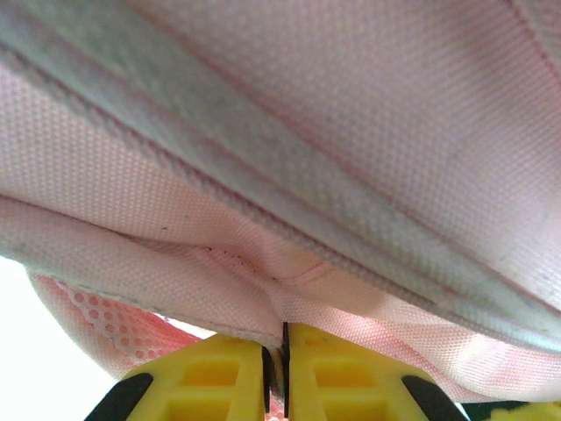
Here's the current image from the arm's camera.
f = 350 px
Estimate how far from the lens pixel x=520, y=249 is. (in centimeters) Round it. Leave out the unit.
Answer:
7
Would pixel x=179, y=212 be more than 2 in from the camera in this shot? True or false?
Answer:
True
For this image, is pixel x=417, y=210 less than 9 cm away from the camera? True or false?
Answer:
True
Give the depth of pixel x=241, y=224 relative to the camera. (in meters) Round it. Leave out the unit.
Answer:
0.07
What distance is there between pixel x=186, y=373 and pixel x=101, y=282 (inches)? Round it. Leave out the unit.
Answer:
1
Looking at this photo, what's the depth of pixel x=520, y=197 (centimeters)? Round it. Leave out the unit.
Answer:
7
